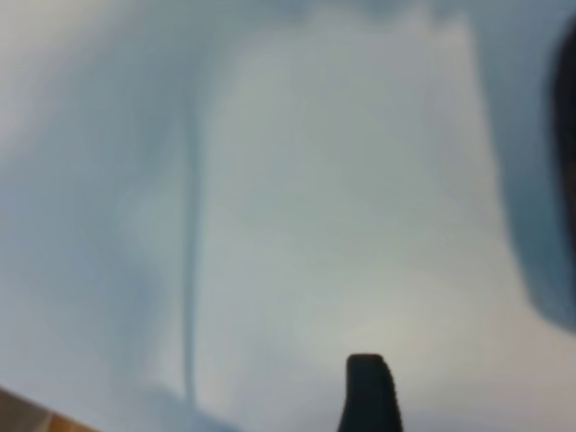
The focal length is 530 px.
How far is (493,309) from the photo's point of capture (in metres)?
0.234

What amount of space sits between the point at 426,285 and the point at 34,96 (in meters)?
0.194

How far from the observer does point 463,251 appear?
22.9cm

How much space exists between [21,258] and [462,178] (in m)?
0.212

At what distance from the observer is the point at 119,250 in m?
0.257

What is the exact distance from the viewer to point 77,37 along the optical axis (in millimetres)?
231

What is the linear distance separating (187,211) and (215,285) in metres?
0.038

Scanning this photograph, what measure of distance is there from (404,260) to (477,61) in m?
0.086

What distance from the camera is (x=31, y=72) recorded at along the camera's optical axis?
0.783ft

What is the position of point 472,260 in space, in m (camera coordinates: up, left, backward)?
(-0.019, -0.078, -0.229)

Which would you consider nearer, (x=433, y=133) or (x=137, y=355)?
(x=433, y=133)

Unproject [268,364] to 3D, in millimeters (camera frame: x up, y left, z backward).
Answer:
(-72, 10, -261)

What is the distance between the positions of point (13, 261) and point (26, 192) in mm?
38

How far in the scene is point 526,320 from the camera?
234mm

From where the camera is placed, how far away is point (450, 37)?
8.15 inches

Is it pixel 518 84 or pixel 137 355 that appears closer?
pixel 518 84

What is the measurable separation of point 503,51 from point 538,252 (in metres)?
0.083

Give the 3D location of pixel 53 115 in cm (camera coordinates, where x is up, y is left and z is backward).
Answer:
(4.5, 10.7, -24.3)

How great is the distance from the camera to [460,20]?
20.5 centimetres

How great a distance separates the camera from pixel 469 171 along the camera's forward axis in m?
0.218
